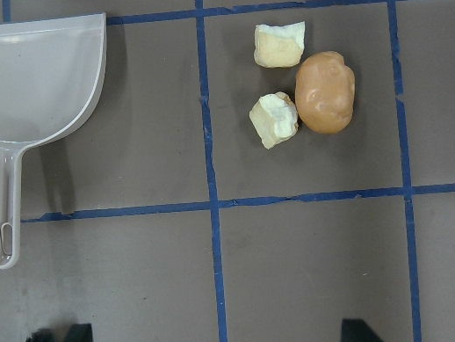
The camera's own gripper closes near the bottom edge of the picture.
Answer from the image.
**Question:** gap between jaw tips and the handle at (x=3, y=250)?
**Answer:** 33.8 centimeters

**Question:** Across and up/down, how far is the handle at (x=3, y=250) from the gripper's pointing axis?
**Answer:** left by 20.4 centimeters, down by 3.7 centimeters

